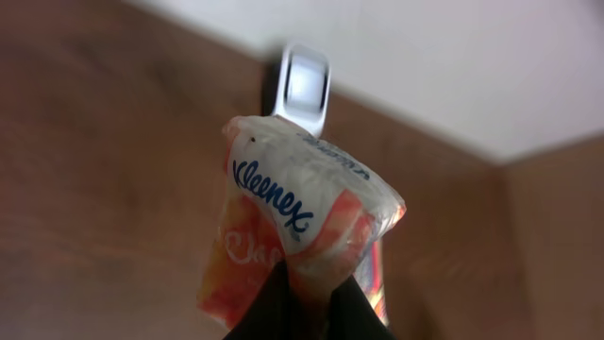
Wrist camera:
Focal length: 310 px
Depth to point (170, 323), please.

About 13.8 inches.

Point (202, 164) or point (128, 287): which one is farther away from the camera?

Point (202, 164).

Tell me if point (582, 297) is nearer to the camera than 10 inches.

No.

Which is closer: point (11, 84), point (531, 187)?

Point (11, 84).

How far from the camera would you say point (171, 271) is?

14.4 inches.

